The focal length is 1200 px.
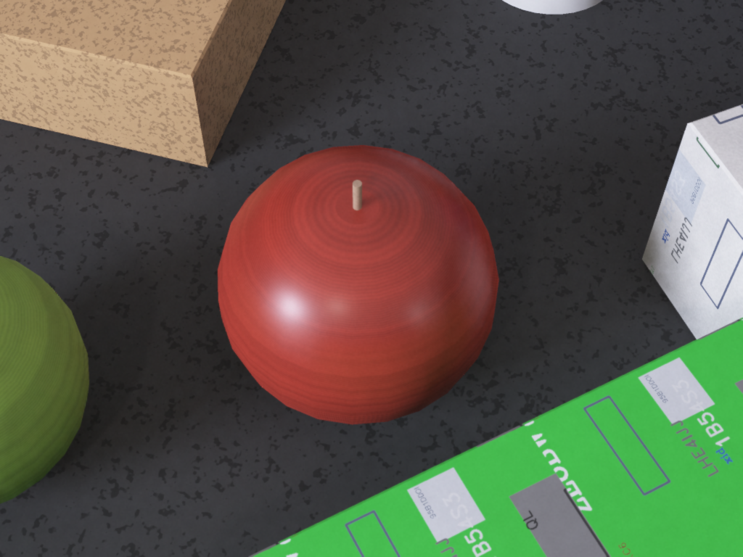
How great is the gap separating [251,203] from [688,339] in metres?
0.155

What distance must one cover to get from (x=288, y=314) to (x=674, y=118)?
0.651 ft

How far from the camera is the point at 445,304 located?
0.330m

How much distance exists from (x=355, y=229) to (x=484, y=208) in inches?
4.38

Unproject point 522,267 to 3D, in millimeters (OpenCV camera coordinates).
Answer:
(52, -4, 415)

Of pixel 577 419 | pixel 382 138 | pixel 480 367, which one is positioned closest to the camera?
pixel 577 419

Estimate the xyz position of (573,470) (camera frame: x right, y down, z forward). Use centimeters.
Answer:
(5.1, 4.8, 30.0)

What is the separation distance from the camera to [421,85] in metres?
0.462

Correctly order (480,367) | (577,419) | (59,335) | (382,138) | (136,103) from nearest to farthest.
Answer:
1. (577,419)
2. (59,335)
3. (480,367)
4. (136,103)
5. (382,138)

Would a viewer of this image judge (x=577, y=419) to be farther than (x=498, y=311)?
No

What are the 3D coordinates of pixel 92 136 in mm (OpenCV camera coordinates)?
(-103, -52, 443)

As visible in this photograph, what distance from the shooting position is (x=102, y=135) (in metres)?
0.440

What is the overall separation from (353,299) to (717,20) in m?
0.241

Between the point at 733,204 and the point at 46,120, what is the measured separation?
0.246 metres

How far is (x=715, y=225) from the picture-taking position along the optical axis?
362mm

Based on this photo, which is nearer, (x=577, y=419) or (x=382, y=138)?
(x=577, y=419)

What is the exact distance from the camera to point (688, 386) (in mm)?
314

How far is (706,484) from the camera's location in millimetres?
298

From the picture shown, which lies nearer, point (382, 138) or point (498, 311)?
point (498, 311)

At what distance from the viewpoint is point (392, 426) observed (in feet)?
1.249

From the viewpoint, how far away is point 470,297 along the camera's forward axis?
1.106 feet

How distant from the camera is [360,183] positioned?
323mm
